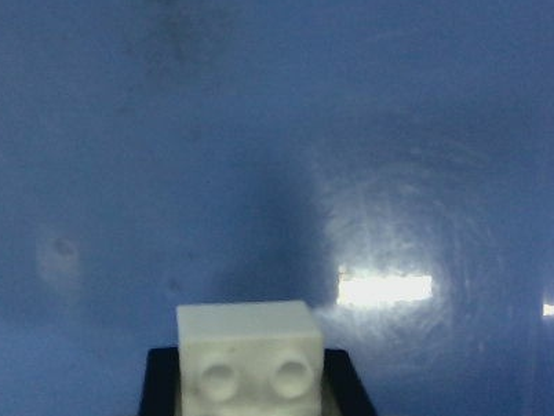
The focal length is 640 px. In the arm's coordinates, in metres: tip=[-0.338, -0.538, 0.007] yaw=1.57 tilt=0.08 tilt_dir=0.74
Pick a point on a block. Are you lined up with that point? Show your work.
Block: pixel (251, 357)
Going straight down, the gripper lands at: (254, 381)
Gap right in the image ≈ -0.003 m
Gap up in the image ≈ 0.015 m
Image right, in the arm's axes = (cos(yaw), sin(yaw)) = (cos(1.57), sin(1.57)) = (0.001, 1.000)
Image up, in the arm's axes = (-sin(yaw), cos(yaw)) = (-1.000, 0.001)
Move = gap right * image right + gap up * image up = -0.003 * (0.001, 1.000) + 0.015 * (-1.000, 0.001) = (-0.015, -0.003) m
Goal = tip + move = (-0.338, -0.538) + (-0.015, -0.003) = (-0.353, -0.541) m
Distance to move = sqrt((-0.015)^2 + (-0.003)^2) = 0.015 m
Lined up (within 0.02 m)? 0.015 < 0.02, so yes
